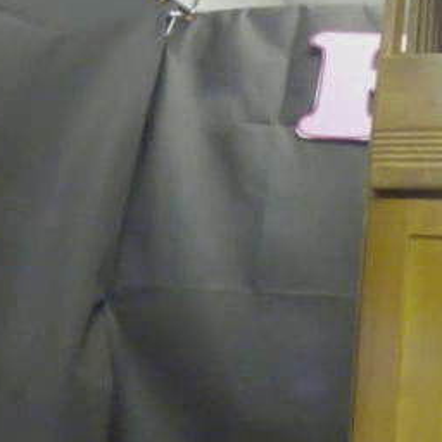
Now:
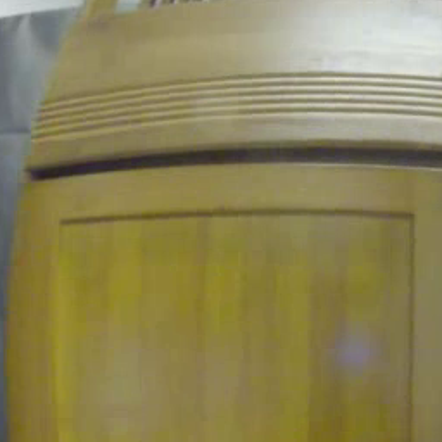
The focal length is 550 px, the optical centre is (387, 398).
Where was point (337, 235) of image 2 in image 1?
out of view
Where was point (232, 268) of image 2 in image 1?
out of view
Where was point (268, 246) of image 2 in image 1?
out of view
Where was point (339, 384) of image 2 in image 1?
out of view
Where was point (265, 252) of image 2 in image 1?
out of view
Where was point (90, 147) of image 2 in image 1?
[427, 179]
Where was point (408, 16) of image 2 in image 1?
out of view
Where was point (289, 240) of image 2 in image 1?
out of view
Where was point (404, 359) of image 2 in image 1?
out of view
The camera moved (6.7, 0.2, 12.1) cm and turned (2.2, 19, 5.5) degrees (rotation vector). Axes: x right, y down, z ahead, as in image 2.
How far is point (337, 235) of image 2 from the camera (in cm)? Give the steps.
In image 1: out of view, so can't triangulate
Depth by eye ≈ 30.9 cm
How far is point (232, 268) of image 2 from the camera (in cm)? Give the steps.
In image 1: out of view, so can't triangulate
Depth by eye ≈ 30.2 cm
